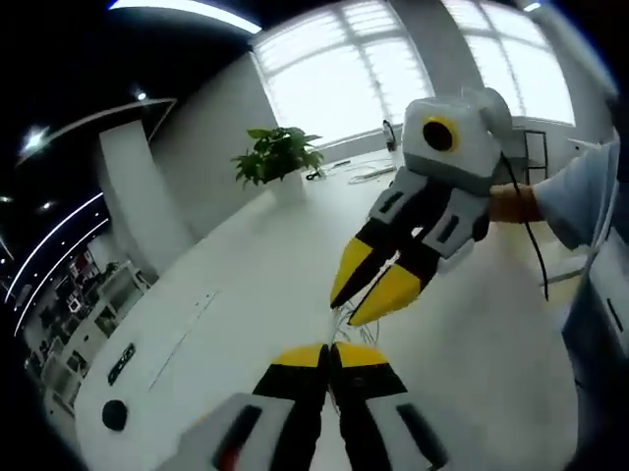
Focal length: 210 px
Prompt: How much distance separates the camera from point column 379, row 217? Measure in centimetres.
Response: Around 14.4 cm

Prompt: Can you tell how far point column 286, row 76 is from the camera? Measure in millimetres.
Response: Around 1785 mm

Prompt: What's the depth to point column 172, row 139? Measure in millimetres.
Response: Around 2375 mm

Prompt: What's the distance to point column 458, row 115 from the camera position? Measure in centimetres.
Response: Around 8.6 cm

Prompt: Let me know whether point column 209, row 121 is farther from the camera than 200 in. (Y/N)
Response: N

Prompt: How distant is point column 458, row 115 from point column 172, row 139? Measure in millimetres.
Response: Around 3843 mm

